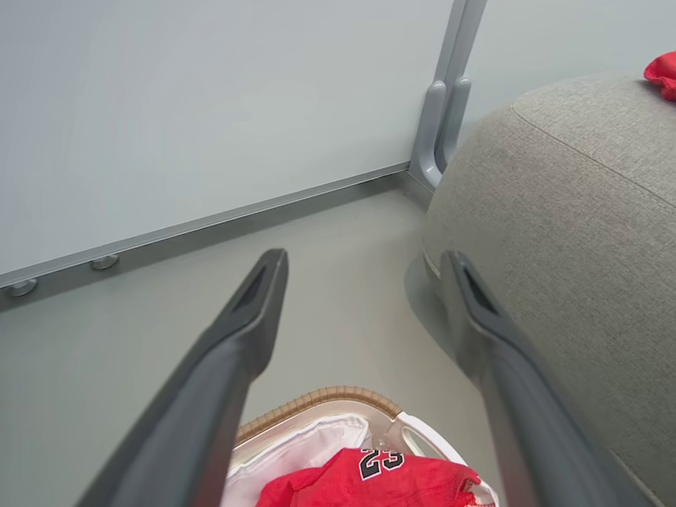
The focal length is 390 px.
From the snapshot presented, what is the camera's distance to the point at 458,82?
65.6 centimetres

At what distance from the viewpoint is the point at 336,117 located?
0.573 m

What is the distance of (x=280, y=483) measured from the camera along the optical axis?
1.068 ft

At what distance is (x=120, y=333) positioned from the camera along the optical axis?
1.660ft

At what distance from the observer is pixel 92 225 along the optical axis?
0.481m

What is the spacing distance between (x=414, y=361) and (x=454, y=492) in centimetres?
27.2

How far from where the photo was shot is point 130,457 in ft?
0.192

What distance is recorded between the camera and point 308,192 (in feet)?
2.117

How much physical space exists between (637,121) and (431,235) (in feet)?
0.780

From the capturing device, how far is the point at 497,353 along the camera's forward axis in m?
0.072

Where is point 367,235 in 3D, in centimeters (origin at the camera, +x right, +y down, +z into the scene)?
(5.5, -3.3, 68.5)

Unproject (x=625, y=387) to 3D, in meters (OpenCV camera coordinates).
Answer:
(0.243, 0.114, 0.311)

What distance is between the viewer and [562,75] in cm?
82.3

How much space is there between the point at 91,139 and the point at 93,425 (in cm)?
31.3

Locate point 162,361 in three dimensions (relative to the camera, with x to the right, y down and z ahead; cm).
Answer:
(-21.7, 13.5, 48.6)

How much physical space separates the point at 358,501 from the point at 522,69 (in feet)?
2.626

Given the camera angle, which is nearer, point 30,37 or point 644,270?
point 644,270

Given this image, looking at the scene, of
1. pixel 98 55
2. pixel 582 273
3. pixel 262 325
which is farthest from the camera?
pixel 98 55

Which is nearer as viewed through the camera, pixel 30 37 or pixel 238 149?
pixel 30 37

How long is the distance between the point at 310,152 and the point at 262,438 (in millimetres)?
415

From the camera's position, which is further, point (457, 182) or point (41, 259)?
point (41, 259)

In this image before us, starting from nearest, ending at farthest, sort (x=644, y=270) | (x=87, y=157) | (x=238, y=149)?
(x=644, y=270) → (x=87, y=157) → (x=238, y=149)

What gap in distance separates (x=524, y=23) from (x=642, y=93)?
0.384 m
